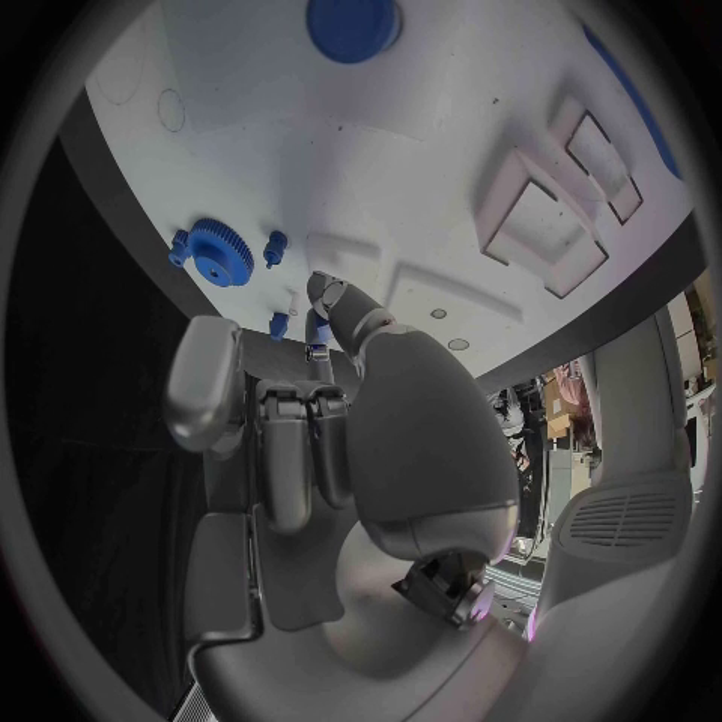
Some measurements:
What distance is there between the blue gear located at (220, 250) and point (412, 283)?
14.8 centimeters
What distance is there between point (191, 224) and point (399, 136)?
16.4 centimeters
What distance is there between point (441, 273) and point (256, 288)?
17.2 centimeters
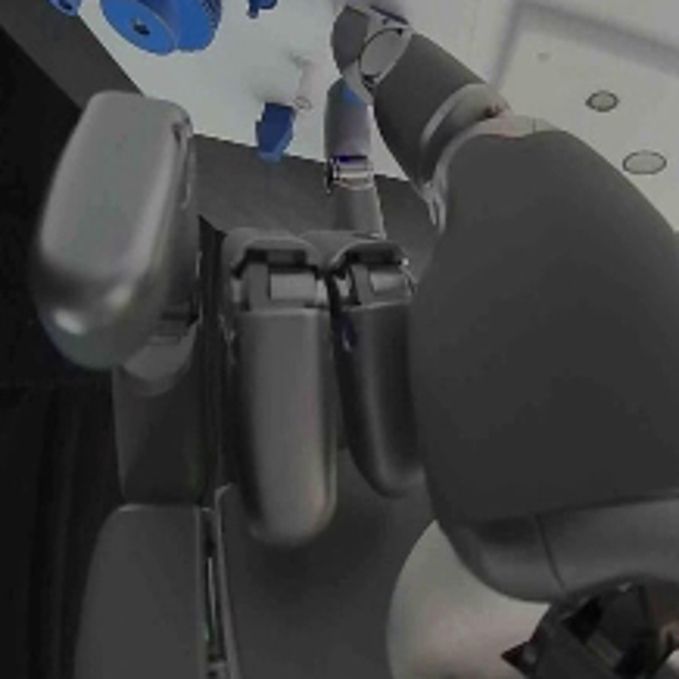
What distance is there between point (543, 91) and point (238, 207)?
38.7 centimeters
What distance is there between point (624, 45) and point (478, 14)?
5.2 centimeters
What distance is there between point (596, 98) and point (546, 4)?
4.2 centimeters
